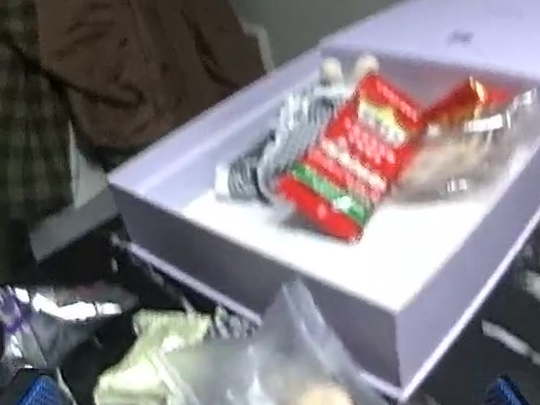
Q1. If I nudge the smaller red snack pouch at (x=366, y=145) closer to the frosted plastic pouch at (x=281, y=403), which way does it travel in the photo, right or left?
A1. left

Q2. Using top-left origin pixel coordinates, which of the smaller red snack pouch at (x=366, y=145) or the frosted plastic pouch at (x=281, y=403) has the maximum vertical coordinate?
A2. the frosted plastic pouch

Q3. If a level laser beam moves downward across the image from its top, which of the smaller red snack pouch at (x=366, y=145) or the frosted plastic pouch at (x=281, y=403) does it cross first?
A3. the smaller red snack pouch

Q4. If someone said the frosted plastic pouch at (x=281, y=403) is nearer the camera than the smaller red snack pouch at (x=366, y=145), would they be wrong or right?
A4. right

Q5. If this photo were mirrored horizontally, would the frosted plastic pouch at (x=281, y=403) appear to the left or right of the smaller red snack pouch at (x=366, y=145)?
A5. right

